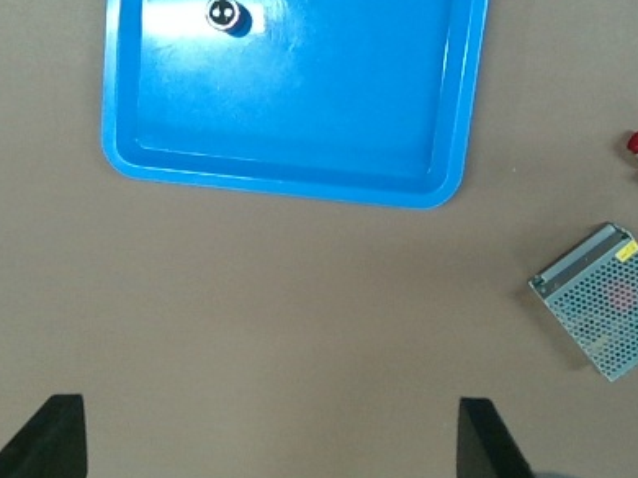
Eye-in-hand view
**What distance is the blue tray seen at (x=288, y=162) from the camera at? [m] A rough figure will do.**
The blue tray seen at (x=288, y=162) sits about 0.61 meters away.

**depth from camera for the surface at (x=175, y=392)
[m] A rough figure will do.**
0.67 meters from the camera.

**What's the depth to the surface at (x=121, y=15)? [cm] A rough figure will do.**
Looks like 55 centimeters.

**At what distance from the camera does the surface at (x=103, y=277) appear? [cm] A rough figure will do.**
About 64 centimeters.

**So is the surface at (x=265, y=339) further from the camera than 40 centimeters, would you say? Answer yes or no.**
Yes

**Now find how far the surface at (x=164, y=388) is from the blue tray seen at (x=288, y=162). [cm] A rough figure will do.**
The distance is about 27 centimeters.

